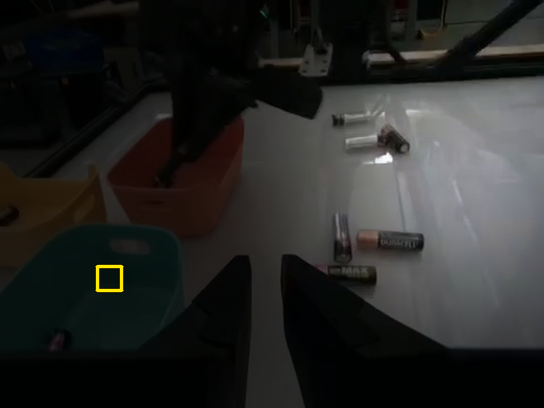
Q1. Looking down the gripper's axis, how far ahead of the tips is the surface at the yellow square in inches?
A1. 6.2

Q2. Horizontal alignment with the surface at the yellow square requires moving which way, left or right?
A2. left

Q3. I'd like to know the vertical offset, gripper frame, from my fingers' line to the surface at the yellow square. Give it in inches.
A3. down 3.8

